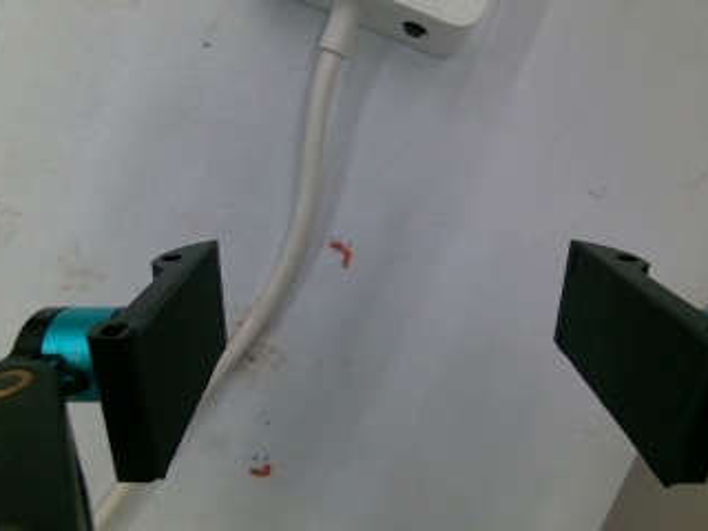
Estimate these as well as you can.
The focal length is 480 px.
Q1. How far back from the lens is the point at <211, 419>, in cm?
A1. roughly 19.5 cm

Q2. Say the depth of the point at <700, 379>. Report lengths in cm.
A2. roughly 7.1 cm

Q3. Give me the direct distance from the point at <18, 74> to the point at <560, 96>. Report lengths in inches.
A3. roughly 8.1 in

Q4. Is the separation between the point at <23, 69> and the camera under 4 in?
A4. no

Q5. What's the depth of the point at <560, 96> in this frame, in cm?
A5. roughly 18.3 cm

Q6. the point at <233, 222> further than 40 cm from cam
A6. no

